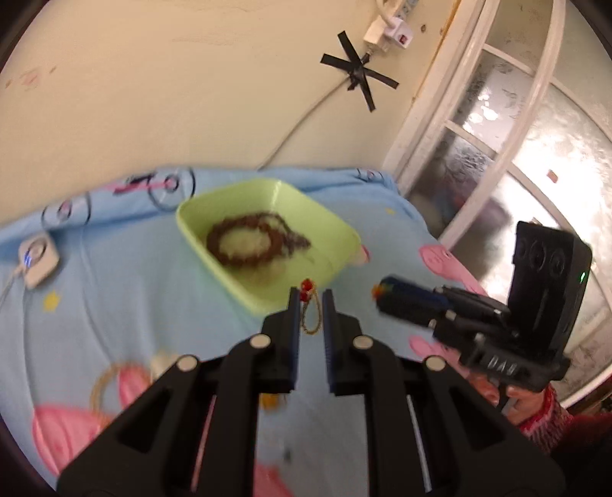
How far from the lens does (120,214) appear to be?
0.736ft

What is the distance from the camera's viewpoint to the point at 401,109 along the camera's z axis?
1.613ft

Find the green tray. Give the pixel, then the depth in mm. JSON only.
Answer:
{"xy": [336, 224], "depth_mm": 306}

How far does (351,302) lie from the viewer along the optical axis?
0.915ft

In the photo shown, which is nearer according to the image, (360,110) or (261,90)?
(261,90)

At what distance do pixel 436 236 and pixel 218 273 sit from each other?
2.027 ft

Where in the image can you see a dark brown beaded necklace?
[251,239]

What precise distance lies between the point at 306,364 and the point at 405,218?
0.414 meters

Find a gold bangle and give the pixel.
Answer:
[102, 384]

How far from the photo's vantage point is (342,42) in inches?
10.88

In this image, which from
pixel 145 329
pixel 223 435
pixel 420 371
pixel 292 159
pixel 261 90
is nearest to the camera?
pixel 223 435

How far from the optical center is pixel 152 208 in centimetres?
25.4

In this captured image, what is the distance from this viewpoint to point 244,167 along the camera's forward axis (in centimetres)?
36.2

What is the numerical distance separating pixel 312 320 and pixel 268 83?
0.317m

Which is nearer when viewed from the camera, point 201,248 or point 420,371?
point 420,371

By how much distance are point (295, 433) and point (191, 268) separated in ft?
0.640

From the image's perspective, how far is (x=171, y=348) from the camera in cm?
16.7

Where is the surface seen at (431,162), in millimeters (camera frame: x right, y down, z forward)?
(342, -227, 571)

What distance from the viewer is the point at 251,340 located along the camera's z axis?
7.8 cm

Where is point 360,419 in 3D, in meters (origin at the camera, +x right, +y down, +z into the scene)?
(0.049, 0.165, 0.172)

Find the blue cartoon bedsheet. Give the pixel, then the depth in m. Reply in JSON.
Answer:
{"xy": [126, 291], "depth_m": 0.183}
